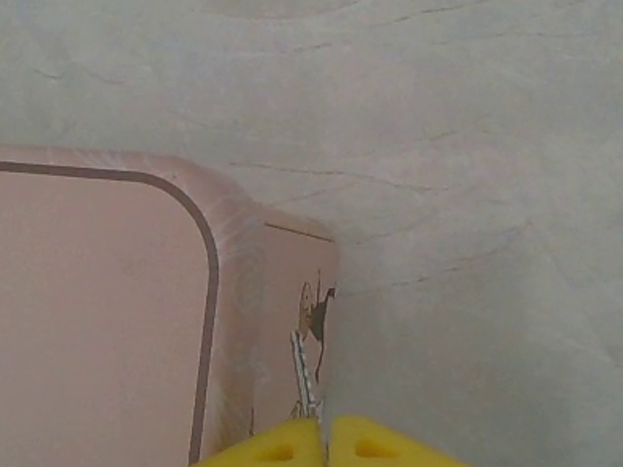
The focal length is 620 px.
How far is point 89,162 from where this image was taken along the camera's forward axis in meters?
0.11

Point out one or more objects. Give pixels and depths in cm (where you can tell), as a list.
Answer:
- thin silvery key [300,358]
- pink tin [5,358]: 11.4 cm

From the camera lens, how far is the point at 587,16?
0.16 meters

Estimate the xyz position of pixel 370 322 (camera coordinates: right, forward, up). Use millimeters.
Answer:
(16, 166, -24)

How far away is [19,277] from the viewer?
0.11 metres

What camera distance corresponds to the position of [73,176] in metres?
0.11

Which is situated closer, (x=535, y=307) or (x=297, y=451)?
(x=297, y=451)

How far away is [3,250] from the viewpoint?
0.12m

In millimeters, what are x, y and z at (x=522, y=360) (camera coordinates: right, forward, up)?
(53, 157, -32)

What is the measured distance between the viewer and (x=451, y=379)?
6.33 inches

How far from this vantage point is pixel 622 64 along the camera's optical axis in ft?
0.51

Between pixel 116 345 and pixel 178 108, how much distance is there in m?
0.10

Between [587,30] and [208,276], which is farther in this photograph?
[587,30]

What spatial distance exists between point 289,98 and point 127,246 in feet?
0.27

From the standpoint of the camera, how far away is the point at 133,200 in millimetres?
105

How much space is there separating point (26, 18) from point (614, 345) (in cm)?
19.7

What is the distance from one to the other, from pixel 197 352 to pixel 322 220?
75 millimetres

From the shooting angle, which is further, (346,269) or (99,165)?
(346,269)
